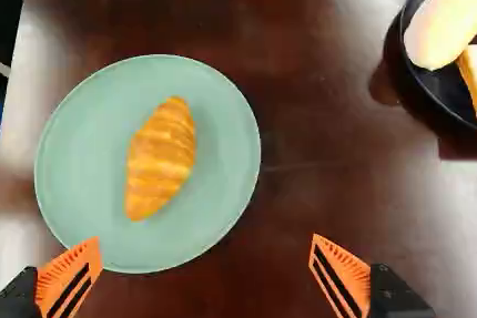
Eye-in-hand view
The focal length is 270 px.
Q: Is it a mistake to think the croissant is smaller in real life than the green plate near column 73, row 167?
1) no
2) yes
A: 1
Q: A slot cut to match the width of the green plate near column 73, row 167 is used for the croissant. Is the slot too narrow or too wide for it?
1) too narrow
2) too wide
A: 2
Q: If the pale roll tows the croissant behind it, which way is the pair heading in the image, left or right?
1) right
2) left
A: 1
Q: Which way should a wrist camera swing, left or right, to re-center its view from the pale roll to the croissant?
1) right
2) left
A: 2
